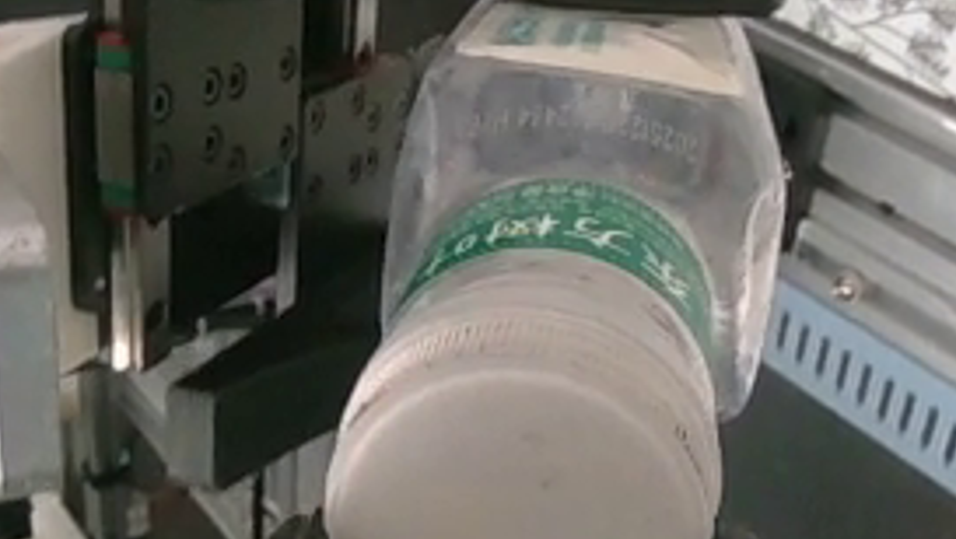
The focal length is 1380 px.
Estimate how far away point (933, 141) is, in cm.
47.4
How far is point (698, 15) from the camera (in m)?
0.254
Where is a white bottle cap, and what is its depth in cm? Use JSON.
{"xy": [523, 488], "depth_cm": 13.9}
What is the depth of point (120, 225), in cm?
24.2
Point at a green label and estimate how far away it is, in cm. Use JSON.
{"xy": [586, 218], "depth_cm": 18.2}
